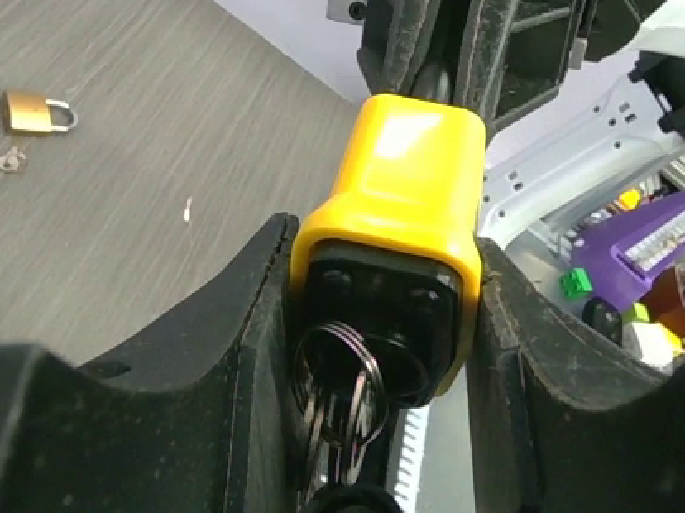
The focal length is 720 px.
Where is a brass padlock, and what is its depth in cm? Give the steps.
Position in the image: (28, 110)
Opposite edges: (4, 111), (75, 117)
Size in pixels = √((75 - 4)² + (117 - 111)²) = 71 px
Real size ≈ 5.6 cm
Depth = focal length × real size / size in pixels = 720 × 5.6 / 71 = 56.8 cm
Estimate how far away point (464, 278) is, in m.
0.112
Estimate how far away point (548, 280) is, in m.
0.936
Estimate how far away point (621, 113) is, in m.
0.565
